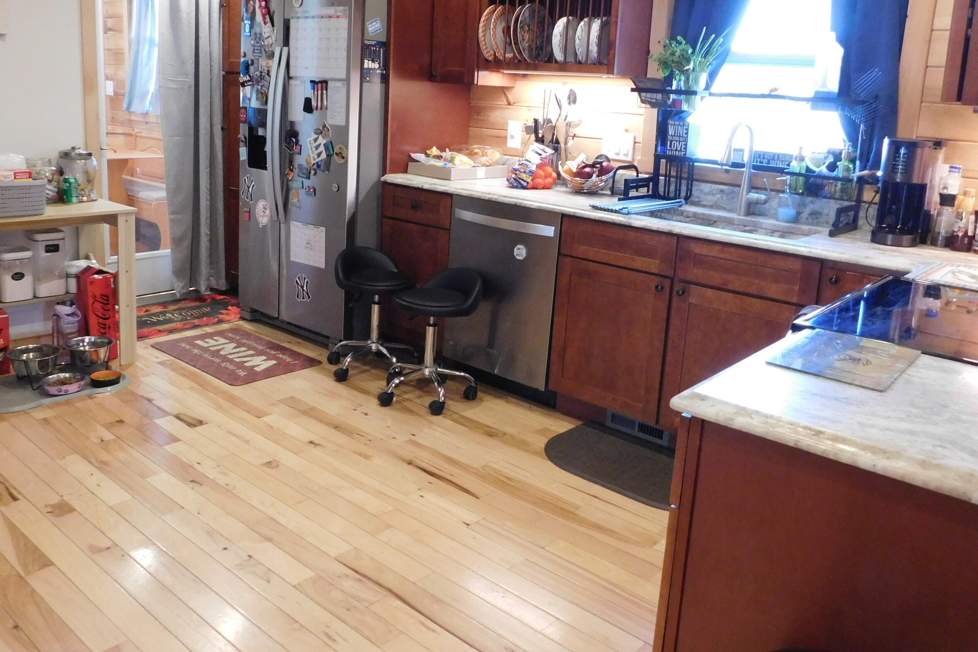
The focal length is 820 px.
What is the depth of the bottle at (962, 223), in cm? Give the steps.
Edges: (970, 189), (960, 251)
Real size ≈ 21.1 cm
Apparent size = √((970 - 960)² + (251 - 189)²) = 63 px
Distance from the camera = focal length × real size / apparent size = 820 × 21.1 / 63 = 274.6 cm
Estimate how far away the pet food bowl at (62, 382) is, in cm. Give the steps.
Edges: (39, 386), (84, 381)
Real size ≈ 18.8 cm
Apparent size = √((84 - 39)² + (386 - 381)²) = 45 px
Distance from the camera = focal length × real size / apparent size = 820 × 18.8 / 45 = 342.6 cm
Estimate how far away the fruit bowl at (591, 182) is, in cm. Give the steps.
Edges: (558, 170), (614, 174)
Real size ≈ 25.8 cm
Apparent size = √((614 - 558)² + (174 - 170)²) = 56 px
Distance from the camera = focal length × real size / apparent size = 820 × 25.8 / 56 = 377.8 cm
